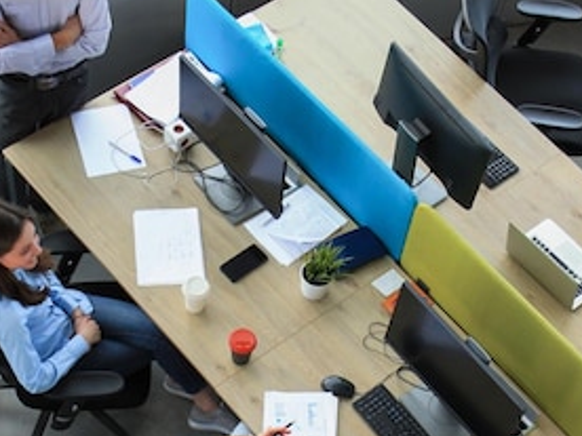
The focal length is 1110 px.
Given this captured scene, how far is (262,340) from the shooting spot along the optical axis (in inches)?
146

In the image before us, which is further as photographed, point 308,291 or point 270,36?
point 270,36

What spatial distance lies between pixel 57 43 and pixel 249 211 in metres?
0.95

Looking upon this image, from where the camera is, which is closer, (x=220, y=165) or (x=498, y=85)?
(x=220, y=165)

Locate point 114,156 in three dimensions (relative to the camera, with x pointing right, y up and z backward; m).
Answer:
(-0.66, 0.23, -4.16)

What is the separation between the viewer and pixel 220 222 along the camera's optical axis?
403 cm

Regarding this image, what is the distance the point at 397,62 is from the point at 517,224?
748mm

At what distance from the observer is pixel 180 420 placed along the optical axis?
14.3ft

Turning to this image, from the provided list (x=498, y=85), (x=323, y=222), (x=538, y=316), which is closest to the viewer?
(x=538, y=316)

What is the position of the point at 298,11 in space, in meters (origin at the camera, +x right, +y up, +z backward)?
(0.03, 0.86, -4.69)

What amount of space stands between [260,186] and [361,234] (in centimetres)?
41

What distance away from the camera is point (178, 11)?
201 inches

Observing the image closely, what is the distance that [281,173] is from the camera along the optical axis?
367 centimetres

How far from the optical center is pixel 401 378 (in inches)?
144

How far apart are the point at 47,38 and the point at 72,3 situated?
17 centimetres

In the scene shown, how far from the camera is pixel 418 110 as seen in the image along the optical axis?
12.9 feet

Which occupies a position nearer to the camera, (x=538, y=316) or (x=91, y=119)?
(x=538, y=316)

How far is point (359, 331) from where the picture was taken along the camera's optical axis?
377cm

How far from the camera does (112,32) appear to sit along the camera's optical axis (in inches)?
196

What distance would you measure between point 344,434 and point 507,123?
61.2 inches

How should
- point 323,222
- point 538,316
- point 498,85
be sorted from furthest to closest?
point 498,85 → point 323,222 → point 538,316

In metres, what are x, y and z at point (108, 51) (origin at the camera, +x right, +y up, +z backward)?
(-0.83, 0.76, -5.05)

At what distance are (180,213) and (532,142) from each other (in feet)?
4.61
